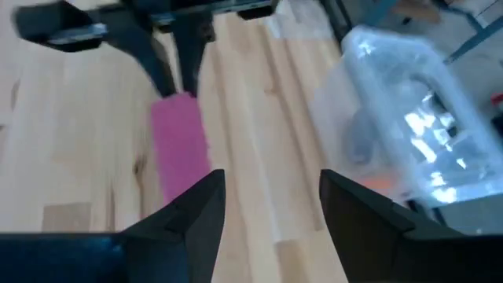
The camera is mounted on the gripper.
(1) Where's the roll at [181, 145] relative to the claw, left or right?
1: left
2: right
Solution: 1
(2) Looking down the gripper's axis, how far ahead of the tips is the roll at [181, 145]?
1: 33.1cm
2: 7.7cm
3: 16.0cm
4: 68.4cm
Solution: 2
